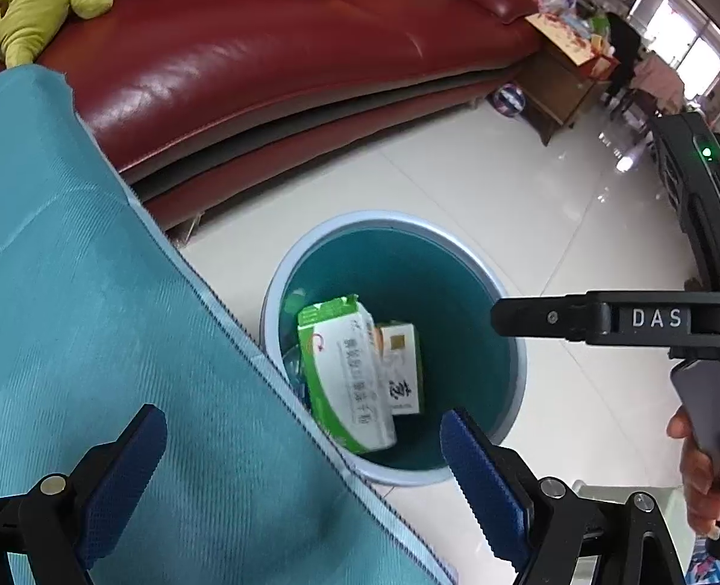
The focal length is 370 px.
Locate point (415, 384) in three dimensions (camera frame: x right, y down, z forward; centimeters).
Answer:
(6.0, 9.5, 37.9)

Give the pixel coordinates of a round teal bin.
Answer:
(462,342)

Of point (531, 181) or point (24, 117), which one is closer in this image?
point (24, 117)

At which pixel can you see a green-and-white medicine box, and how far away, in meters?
[344,372], 0.366 meters

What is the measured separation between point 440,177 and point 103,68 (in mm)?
960

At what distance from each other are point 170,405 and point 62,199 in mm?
143

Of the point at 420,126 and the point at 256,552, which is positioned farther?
the point at 420,126

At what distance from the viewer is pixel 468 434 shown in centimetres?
9.4

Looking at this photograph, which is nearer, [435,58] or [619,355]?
[435,58]

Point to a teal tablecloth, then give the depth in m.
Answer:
[40, 312], 0.139 m

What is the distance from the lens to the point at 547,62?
49.63 inches

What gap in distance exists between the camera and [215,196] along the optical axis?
619 mm

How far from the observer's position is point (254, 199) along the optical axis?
32.85 inches

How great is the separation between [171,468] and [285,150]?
651mm

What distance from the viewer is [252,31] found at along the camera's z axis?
0.47 metres

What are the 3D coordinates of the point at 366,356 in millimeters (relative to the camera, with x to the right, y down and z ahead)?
(7, 64, 370)

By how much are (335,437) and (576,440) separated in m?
0.83

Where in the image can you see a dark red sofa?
(252, 41)

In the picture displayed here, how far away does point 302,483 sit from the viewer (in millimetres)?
154

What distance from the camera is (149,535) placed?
115 mm

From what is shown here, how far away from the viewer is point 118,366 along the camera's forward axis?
0.14 meters
